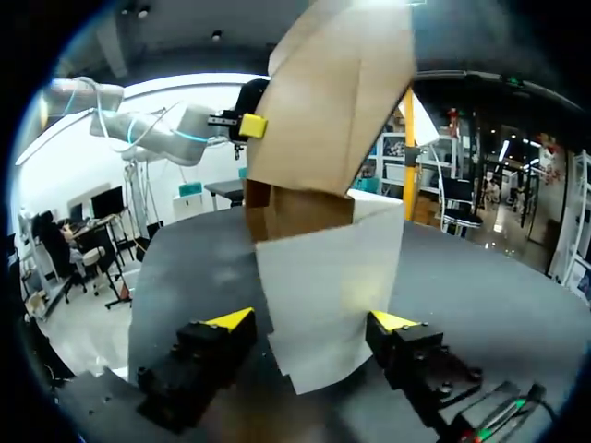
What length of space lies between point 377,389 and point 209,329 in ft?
0.456

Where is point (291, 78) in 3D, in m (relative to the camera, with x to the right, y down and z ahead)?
(-0.016, -0.140, 0.128)

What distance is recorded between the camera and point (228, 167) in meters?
2.650

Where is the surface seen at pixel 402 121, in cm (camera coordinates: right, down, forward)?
(132.5, -164.7, 216.1)

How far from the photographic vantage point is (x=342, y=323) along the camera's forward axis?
0.102m

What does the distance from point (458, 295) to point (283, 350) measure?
0.263 meters

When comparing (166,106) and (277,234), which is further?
(166,106)

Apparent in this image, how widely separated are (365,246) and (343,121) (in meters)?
0.059

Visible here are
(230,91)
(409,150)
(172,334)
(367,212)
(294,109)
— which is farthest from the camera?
(230,91)

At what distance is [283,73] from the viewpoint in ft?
0.486

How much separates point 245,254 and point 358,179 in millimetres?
2539

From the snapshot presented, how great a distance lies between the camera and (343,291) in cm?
9.3

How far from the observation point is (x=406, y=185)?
64.0 centimetres

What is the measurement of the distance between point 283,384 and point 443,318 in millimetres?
194

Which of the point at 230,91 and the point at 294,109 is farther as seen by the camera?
the point at 230,91

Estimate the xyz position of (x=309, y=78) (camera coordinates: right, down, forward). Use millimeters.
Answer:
(1, -110, 101)

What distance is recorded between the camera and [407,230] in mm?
474

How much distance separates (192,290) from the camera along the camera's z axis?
0.241 metres

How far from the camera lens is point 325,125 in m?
0.088

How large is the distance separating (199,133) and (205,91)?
3104mm

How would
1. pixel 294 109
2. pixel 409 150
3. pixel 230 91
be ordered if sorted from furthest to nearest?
1. pixel 230 91
2. pixel 409 150
3. pixel 294 109

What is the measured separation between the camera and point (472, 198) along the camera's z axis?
1.151 m

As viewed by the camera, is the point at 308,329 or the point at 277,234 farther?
the point at 277,234
